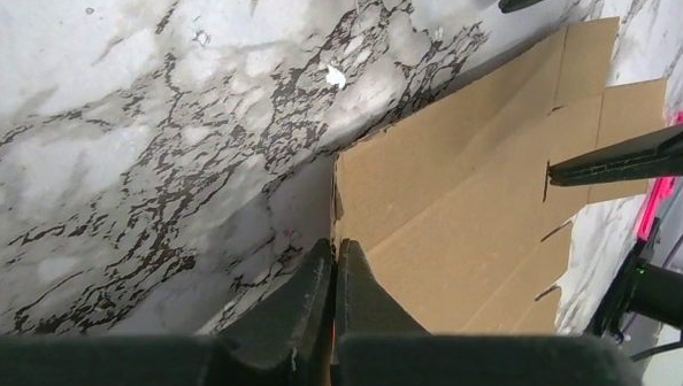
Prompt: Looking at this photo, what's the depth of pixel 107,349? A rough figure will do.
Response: 3 centimeters

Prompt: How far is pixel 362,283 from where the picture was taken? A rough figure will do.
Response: 11 centimeters

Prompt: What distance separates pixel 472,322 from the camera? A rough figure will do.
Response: 27 centimeters

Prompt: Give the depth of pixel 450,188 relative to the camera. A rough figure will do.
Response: 22 centimeters

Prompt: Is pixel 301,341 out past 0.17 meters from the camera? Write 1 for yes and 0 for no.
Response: 0

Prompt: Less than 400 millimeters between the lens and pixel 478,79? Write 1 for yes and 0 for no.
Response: 1

